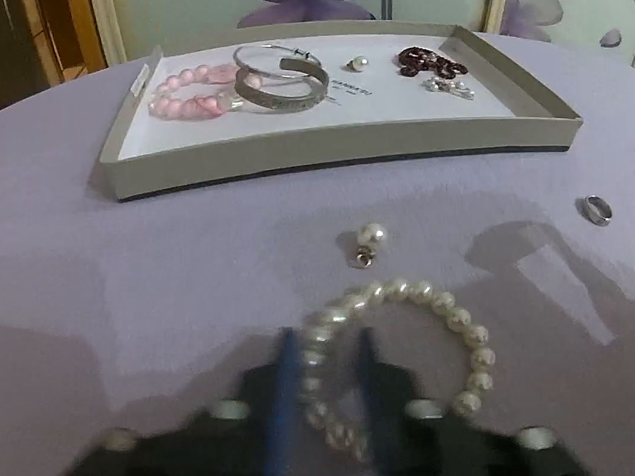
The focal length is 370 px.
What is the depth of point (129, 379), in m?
0.118
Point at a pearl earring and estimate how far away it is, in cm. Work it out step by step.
Pixel: (373, 235)
Opposite edges: (355, 261), (380, 224)
Apparent span = √((380 - 355)² + (261 - 224)²) = 45 px
True span ≈ 1.9 cm
Depth = focal length × true span / apparent span = 370 × 1.9 / 45 = 15.6 cm
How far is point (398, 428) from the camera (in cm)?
7.6
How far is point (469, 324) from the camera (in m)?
0.131
